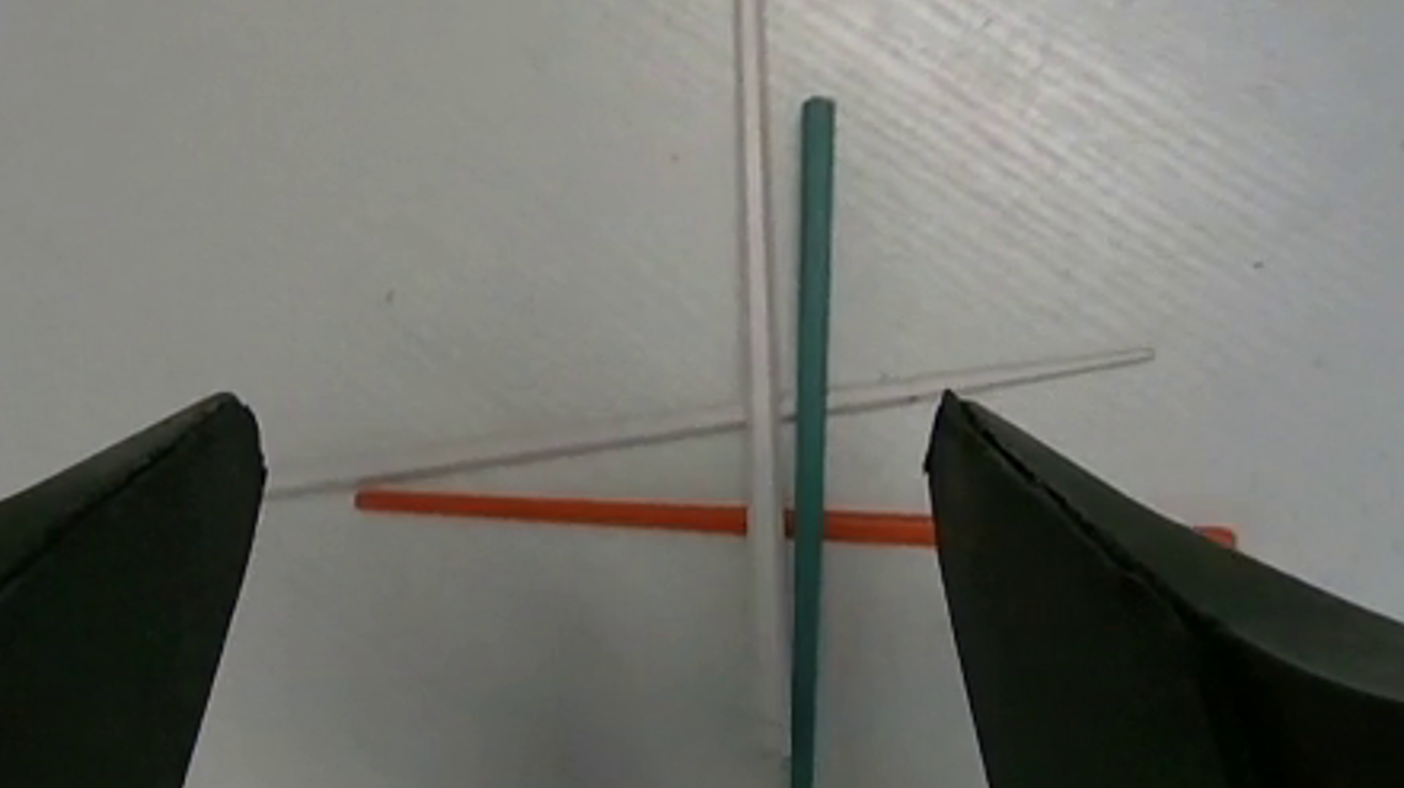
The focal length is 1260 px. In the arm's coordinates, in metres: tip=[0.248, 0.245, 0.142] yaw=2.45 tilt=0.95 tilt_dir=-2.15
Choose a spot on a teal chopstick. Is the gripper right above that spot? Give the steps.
Teal chopstick: at (818, 116)
Going straight down, the gripper lands at: (707, 394)
Error right in the image ≈ 0.024 m
Error up in the image ≈ 0.059 m
Image right, in the arm's axes = (cos(yaw), sin(yaw)) = (cos(2.45), sin(2.45)) = (-0.770, 0.638)
Image up, in the arm's axes = (-sin(yaw), cos(yaw)) = (-0.638, -0.770)
Move = error right × image right + error up × image up = 0.024 × (-0.770, 0.638) + 0.059 × (-0.638, -0.770) = (-0.056, -0.030) m
Target = tip + move = (0.248, 0.245) + (-0.056, -0.030) = (0.192, 0.215) m
Distance to move = √((-0.056)² + (-0.030)²) = 0.064 m
Lined up (within 0.02 m)? 0.064 ≥ 0.02, so no
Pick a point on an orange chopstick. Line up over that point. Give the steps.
Orange chopstick: at (847, 524)
Going straight down, the gripper lands at: (707, 394)
Error right in the image ≈ 0.029 m
Error up in the image ≈ -0.028 m
Image right, in the arm's axes = (cos(yaw), sin(yaw)) = (cos(2.45), sin(2.45)) = (-0.770, 0.638)
Image up, in the arm's axes = (-sin(yaw), cos(yaw)) = (-0.638, -0.770)
Move = error right × image right + error up × image up = 0.029 × (-0.770, 0.638) + (-0.028) × (-0.638, -0.770) = (-0.004, 0.040) m
Target = tip + move = (0.248, 0.245) + (-0.004, 0.040) = (0.244, 0.285) m
Distance to move = √((-0.004)² + 0.040²) = 0.040 m
Lined up before moving (within 0.02 m)? 0.040 ≥ 0.02, so no
